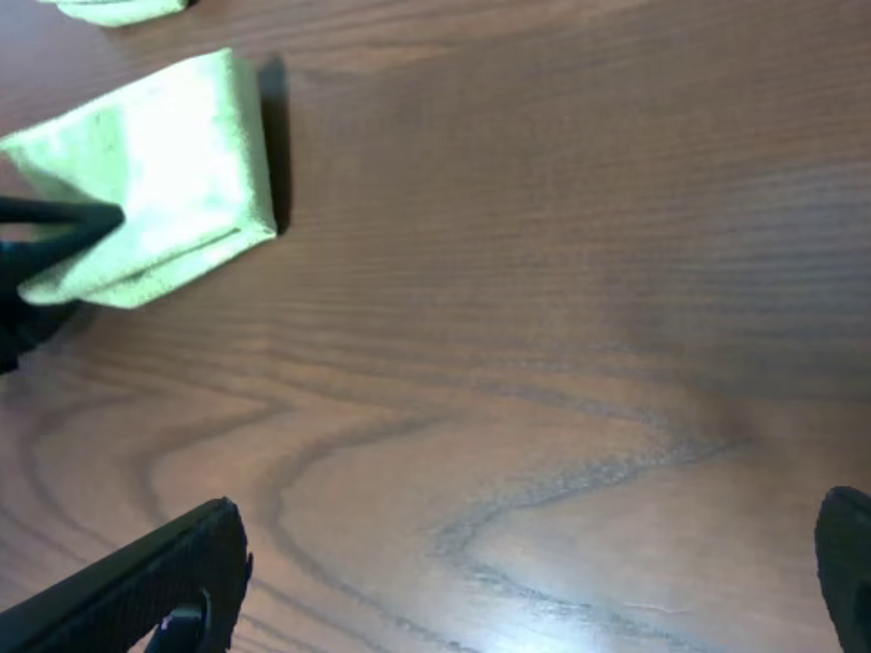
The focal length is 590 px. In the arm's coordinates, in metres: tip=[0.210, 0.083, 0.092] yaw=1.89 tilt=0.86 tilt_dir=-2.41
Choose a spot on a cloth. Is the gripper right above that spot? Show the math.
Cloth: pixel (153, 151)
Where the gripper would land: (659, 536)
Offset right in the picture ≈ -0.248 m
Offset up in the picture ≈ 0.192 m
Picture right, in the arm's axes = (cos(yaw), sin(yaw)) = (cos(1.89), sin(1.89)) = (-0.314, 0.949)
Picture up, in the arm's axes = (-sin(yaw), cos(yaw)) = (-0.949, -0.314)
Move = offset right · picture right + offset up · picture up = -0.248 · (-0.314, 0.949) + 0.192 · (-0.949, -0.314) = (-0.104, -0.296) m
Target = tip + move = (0.210, 0.083) + (-0.104, -0.296) = (0.106, -0.213) m
Length of the move = √((-0.104)² + (-0.296)²) = 0.314 m
Lined up (within 0.02 m)? 0.314 ≥ 0.02, so no
